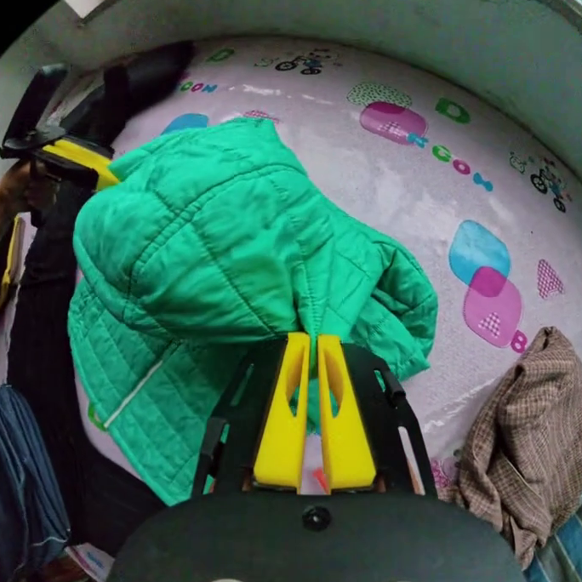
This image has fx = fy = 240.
Where along the depth axis is pixel (522, 312), counting from the camera, in cm? Roughly is fine.
Answer:
Roughly 26 centimetres from the viewpoint.
Is the pink patterned mat at (418, 171) at less than 43 centimetres from the camera? Write 1 for yes and 0 for no.
Answer:
1
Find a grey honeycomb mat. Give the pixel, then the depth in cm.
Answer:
There isn't a grey honeycomb mat in this view.
